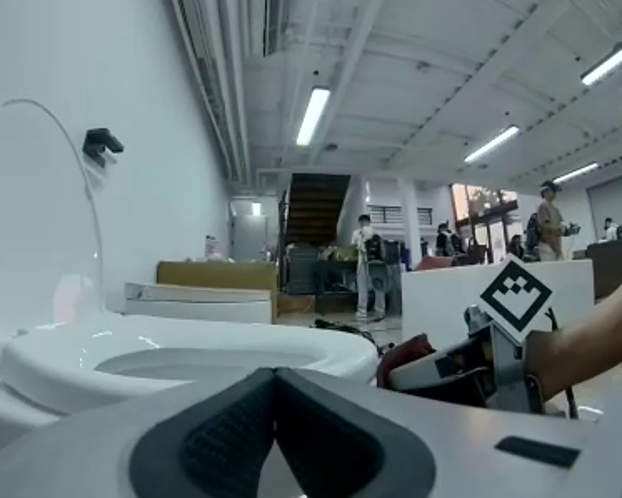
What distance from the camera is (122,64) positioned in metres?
0.88

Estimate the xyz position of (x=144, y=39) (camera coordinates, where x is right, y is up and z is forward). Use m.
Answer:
(-0.948, 1.278, 1.032)

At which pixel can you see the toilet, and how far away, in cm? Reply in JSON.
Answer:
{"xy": [70, 338], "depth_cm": 22.0}

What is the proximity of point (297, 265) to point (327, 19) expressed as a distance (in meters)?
3.65

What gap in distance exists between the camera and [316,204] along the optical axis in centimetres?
523.5

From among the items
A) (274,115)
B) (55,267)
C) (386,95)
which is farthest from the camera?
(274,115)

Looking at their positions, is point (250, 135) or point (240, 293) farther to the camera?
point (250, 135)

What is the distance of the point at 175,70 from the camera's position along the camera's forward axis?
162.5 centimetres

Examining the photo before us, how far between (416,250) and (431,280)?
2.99 metres

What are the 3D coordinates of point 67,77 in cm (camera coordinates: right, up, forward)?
(-85.1, 63.4, 54.3)

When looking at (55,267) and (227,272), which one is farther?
(227,272)

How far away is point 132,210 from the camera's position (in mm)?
1177

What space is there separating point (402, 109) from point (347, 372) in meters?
3.99

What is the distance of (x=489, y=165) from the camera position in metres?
4.53

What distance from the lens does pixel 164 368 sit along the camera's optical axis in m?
0.35

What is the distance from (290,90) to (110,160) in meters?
2.71

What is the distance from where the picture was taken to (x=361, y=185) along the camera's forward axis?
4749mm

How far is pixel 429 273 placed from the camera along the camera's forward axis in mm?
1605
